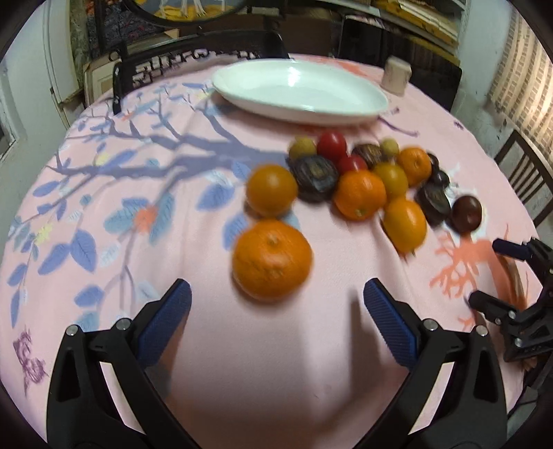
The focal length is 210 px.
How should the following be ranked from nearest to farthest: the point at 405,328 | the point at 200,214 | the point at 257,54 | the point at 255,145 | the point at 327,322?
1. the point at 405,328
2. the point at 327,322
3. the point at 200,214
4. the point at 255,145
5. the point at 257,54

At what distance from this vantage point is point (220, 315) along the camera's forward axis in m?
0.110

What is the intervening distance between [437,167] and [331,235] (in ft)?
0.558

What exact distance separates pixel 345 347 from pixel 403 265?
7.6cm

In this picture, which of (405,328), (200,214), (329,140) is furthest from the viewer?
(329,140)

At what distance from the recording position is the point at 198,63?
13.53 inches

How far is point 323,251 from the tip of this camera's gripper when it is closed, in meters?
0.036

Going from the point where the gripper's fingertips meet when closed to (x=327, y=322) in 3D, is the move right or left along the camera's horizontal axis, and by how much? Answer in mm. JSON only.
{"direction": "right", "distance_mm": 30}

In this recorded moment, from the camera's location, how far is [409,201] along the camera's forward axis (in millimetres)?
136

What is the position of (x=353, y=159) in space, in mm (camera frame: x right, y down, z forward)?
(64, -49, 163)

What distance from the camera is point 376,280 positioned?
4.01 inches

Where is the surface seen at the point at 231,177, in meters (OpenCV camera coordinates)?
(-0.037, -0.035, 0.172)

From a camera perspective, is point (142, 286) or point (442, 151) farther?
point (442, 151)

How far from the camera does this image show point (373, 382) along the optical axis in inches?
3.49

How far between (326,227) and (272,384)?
0.112 metres

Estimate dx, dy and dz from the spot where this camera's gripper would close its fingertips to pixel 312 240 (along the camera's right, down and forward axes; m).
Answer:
(0.025, -0.020, 0.014)

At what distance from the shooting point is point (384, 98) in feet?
0.810

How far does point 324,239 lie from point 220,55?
17.85 inches

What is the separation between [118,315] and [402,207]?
0.209 meters

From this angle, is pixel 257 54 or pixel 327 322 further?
pixel 257 54

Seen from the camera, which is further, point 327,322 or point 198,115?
point 198,115

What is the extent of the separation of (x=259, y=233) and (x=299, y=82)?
0.328 metres

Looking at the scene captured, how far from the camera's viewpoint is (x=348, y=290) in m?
0.125

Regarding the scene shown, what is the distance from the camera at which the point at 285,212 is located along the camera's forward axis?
156 mm

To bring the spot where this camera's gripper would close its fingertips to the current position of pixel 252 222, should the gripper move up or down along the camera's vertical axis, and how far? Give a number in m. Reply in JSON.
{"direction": "up", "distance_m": 0.033}

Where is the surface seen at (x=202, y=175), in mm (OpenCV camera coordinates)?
(-61, -36, 167)

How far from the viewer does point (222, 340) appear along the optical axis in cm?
10.2
